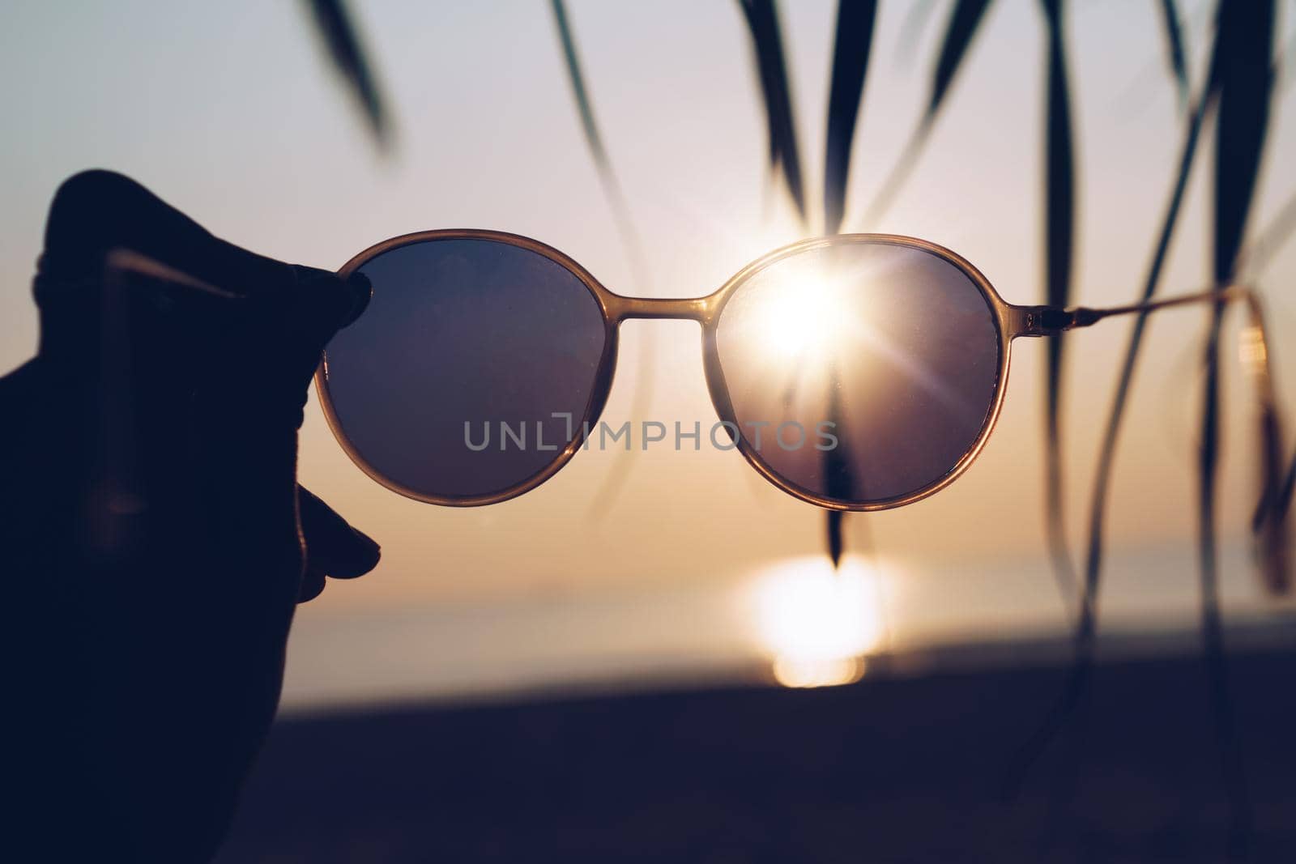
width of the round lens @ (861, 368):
0.052 m.
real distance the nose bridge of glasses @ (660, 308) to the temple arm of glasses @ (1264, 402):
0.110 m.
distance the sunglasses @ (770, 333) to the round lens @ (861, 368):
0.019 m.
